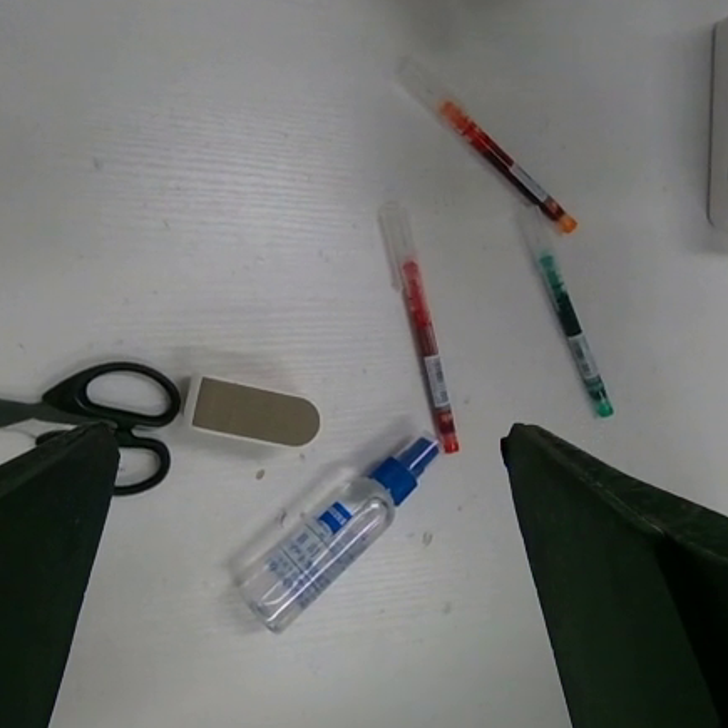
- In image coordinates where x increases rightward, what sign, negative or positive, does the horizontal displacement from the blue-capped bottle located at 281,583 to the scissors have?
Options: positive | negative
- negative
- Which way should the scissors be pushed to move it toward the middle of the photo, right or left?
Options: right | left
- right
